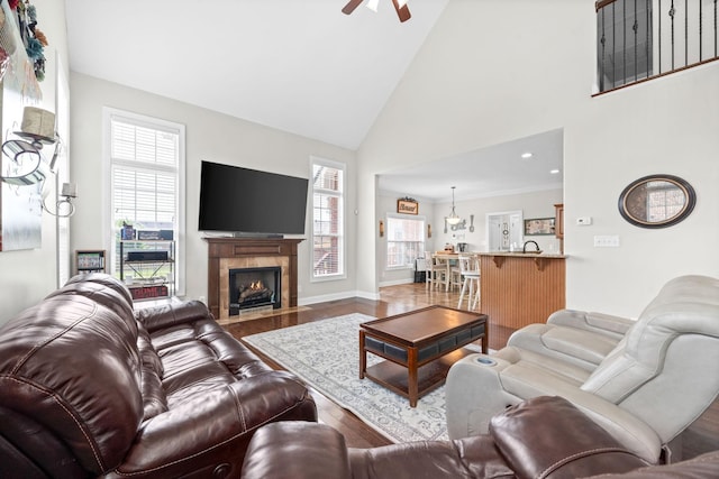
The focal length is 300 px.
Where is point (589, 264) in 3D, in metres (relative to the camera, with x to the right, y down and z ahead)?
(2.66, 0.29, 3.48)

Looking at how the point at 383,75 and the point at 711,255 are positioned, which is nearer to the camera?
the point at 711,255

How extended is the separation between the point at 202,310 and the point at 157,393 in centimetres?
138

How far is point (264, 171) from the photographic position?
511 cm

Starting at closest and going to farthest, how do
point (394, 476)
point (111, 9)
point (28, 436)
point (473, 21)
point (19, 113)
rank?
point (28, 436) < point (394, 476) < point (19, 113) < point (111, 9) < point (473, 21)

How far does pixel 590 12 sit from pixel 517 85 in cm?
94

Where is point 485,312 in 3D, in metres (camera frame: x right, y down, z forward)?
(1.89, 1.09, 4.49)

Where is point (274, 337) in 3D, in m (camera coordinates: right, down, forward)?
(-1.04, 1.20, 3.67)

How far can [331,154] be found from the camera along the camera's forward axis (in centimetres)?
602

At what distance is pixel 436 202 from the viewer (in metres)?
9.73

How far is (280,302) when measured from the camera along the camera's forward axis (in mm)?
5176

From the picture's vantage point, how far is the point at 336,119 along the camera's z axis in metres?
5.57

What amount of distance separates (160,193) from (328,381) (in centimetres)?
354

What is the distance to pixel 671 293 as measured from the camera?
1441mm

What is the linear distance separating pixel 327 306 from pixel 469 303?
2.49 metres

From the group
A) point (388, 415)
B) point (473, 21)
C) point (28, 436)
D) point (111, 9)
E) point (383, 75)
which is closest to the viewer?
point (28, 436)

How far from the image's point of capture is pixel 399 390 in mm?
2262

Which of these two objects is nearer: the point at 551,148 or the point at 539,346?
the point at 539,346

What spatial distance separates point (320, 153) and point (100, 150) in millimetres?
3307

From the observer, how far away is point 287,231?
5180 mm

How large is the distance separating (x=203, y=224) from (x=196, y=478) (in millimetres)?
3925

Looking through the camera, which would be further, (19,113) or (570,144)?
(570,144)

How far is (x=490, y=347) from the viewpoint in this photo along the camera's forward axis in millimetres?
3363
